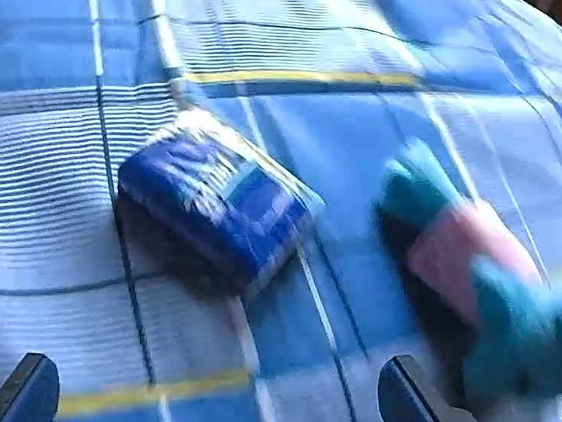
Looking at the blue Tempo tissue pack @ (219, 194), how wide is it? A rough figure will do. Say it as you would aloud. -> Three inches.
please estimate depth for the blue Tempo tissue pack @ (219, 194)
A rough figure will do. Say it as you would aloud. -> Seven inches.
